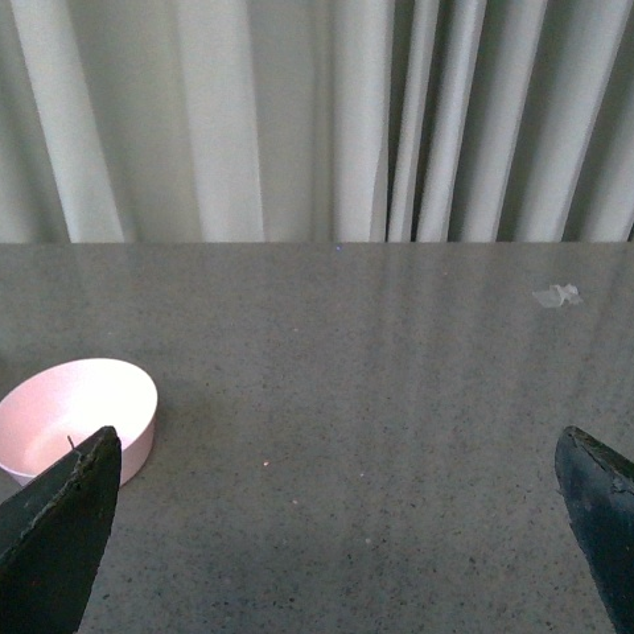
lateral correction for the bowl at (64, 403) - Left.
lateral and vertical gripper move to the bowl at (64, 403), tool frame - Left: 194 mm / down: 197 mm.
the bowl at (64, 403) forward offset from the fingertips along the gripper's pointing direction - 256 mm.
